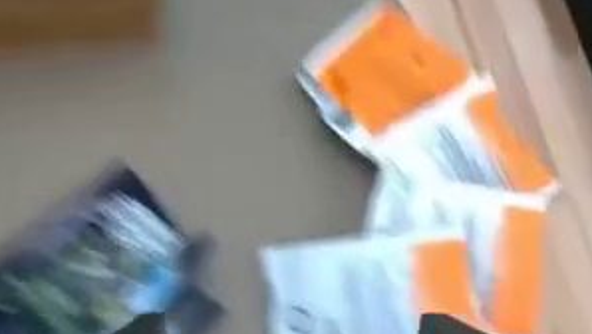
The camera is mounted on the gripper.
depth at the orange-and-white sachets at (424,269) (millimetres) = 256
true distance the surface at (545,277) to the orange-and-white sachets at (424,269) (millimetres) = 65
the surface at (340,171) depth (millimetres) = 285
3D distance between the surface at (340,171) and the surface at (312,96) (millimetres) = 35
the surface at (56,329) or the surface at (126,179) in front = surface at (56,329)
